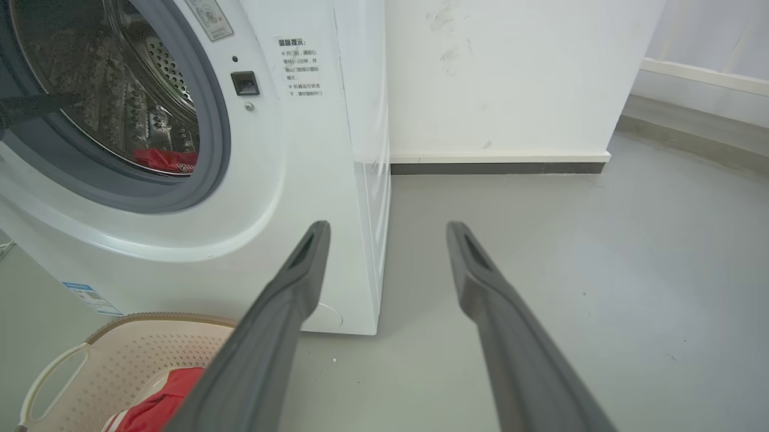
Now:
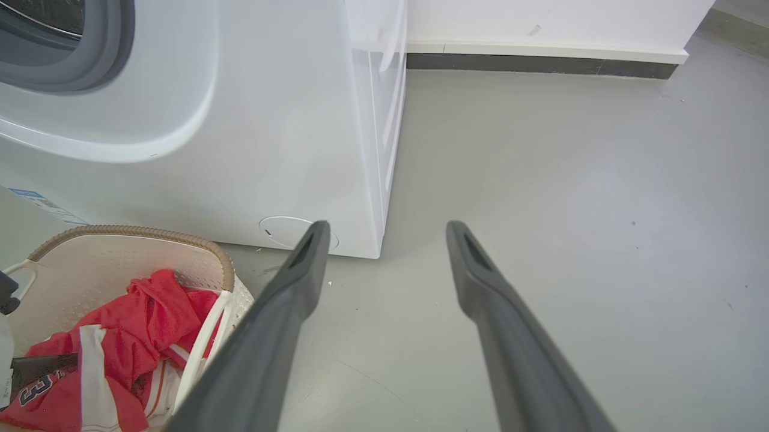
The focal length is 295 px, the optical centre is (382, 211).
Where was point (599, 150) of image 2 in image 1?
[551, 233]
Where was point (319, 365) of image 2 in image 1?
out of view
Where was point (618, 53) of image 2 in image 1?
[555, 158]
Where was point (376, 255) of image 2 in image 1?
[373, 332]
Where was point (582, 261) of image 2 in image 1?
[547, 327]
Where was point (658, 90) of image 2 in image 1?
[593, 183]
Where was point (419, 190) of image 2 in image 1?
[407, 274]
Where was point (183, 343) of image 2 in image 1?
hidden
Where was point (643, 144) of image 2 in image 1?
[586, 227]
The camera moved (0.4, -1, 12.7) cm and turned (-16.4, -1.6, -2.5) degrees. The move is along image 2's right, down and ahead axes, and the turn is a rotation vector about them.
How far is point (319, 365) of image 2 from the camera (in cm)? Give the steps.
Same point in image 1: out of view, so can't triangulate
Depth by eye ≈ 41.7 cm
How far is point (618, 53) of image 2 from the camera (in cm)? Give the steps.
Same point in image 1: (555, 158)
Lens distortion: too large to triangulate
Depth by eye ≈ 68.9 cm
